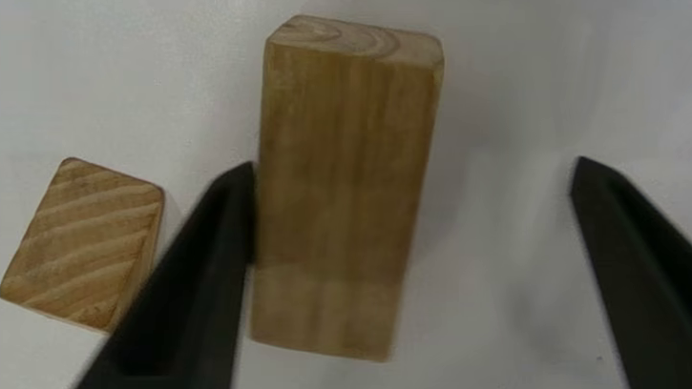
Query: Does the spot at [306, 57] appear closer to the camera than the spot at [514, 329] in this picture? Write 1 for yes and 0 for no.
Result: 1
Query: Nearer to camera: the spot at [640, 106], or the spot at [387, 121]?
Result: the spot at [387, 121]
Query: What's the distance from my viewpoint to the spot at [2, 127] in mm? No need to be exact. Don't use digits.
Result: one hundred forty-seven millimetres
Query: distance camera the spot at [368, 286]
(Unit: mm) No need to be exact. Don't use digits.
Result: one hundred nineteen millimetres
Query: If I drew a straight line from the spot at [306, 57] to the spot at [2, 127], how long would it be in mm? No need to be exact. Don't use digits.
Result: eighty-seven millimetres
Query: How far away from the viewer does the spot at [435, 221] sit in mm? No need to be exact. Don't use digits.
Result: one hundred forty-two millimetres
